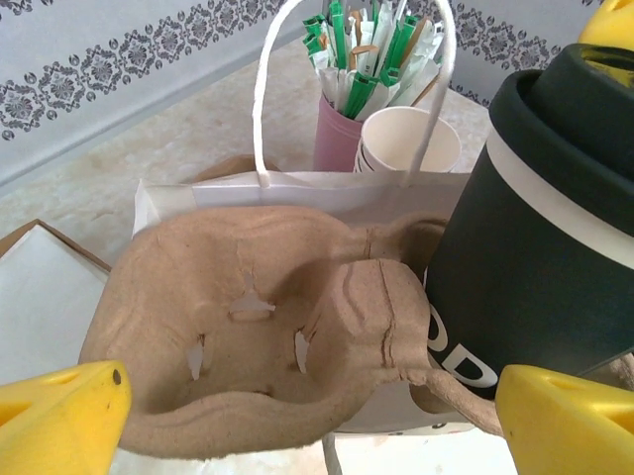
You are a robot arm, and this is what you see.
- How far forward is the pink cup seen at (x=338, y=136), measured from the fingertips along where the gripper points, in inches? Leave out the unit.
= 14.5
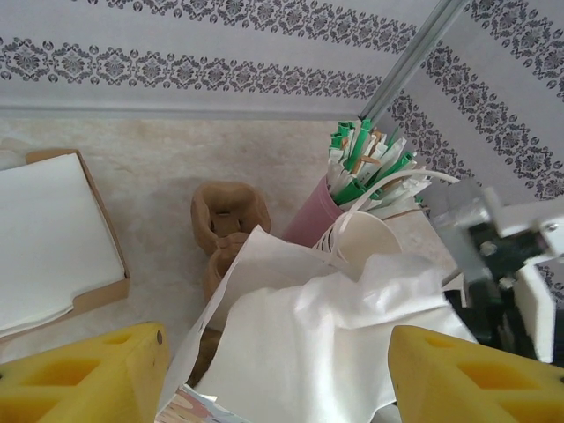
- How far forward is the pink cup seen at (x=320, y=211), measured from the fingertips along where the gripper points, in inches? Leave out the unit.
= 14.2
